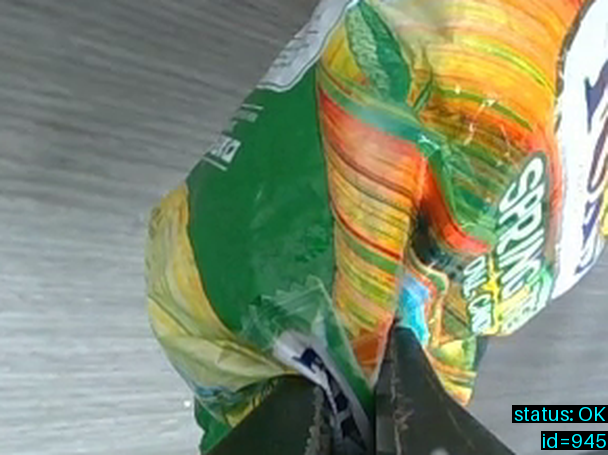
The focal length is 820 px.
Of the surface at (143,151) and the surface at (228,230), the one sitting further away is the surface at (143,151).
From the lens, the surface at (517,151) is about 12.2 cm away.
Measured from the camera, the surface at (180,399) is 26.7 cm away.
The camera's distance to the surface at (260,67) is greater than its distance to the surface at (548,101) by 10.8 cm.
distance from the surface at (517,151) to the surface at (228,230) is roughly 4.6 cm
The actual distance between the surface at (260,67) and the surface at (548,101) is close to 12.2 cm.
